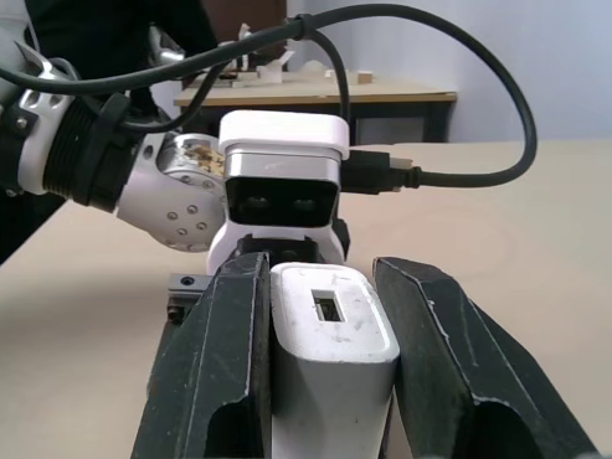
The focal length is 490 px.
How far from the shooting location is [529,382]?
0.064 m

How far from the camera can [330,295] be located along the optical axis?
0.314ft

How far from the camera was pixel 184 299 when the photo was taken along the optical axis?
0.198 meters

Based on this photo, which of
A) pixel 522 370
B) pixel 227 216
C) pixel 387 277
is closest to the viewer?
pixel 522 370

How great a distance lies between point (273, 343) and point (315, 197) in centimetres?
10.9

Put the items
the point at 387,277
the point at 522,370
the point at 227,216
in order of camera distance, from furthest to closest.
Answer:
the point at 227,216 → the point at 387,277 → the point at 522,370

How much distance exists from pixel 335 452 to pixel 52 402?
192 millimetres

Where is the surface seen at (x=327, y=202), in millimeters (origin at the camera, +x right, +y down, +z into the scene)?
(8, -10, 189)

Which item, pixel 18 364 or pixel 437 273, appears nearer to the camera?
pixel 437 273

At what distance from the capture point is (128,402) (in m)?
0.228

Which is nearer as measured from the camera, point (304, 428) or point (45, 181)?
point (304, 428)

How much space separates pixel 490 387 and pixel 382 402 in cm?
2.6

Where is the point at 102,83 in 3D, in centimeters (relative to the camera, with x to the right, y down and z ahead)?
(-7.6, -5.4, 17.8)

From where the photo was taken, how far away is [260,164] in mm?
173

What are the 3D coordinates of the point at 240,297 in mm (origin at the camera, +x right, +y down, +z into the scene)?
(-10, 10, 75)

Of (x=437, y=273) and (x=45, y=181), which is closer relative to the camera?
(x=437, y=273)

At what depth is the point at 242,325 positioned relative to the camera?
0.068 m

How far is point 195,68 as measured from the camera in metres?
0.177

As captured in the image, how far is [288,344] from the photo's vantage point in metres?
0.080

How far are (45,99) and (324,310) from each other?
206mm

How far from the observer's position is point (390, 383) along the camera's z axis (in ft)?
0.273

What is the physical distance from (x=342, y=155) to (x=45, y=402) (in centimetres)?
18.1
